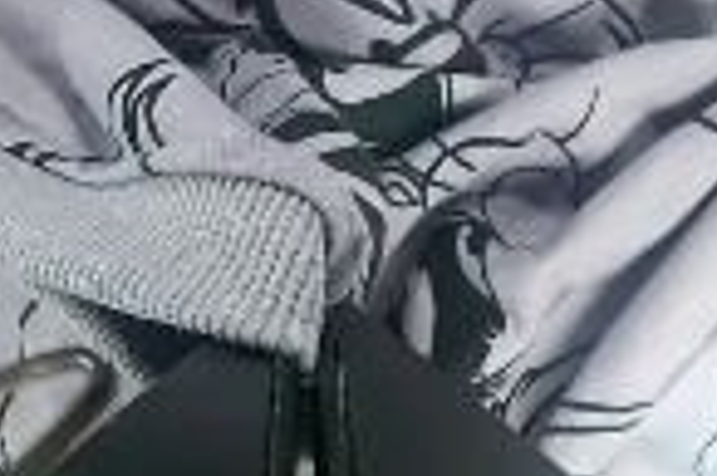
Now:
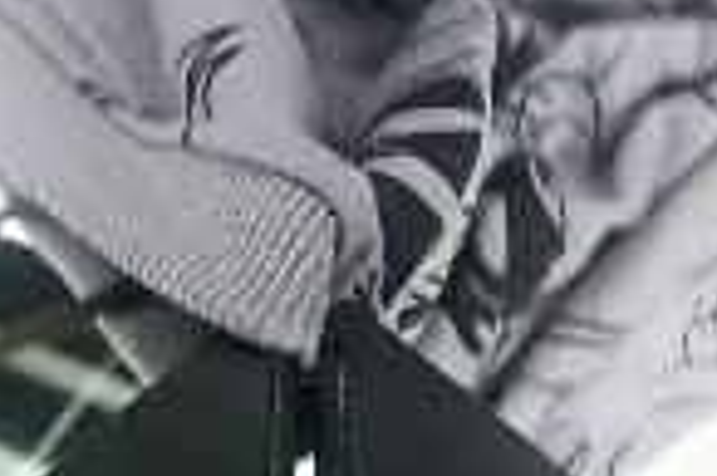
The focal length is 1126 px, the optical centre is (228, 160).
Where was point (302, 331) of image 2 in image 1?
moved
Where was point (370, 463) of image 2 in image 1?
on the gripper
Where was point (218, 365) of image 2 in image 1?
on the gripper
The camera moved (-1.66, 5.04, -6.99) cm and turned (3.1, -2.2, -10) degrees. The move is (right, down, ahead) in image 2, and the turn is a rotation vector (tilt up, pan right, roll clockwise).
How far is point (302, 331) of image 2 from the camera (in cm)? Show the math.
In image 1: it moved, so can't triangulate
Depth by eye: about 12.8 cm
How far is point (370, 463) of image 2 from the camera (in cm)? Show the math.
In image 1: it moves with the camera, so can't triangulate
Depth by eye: about 11.2 cm
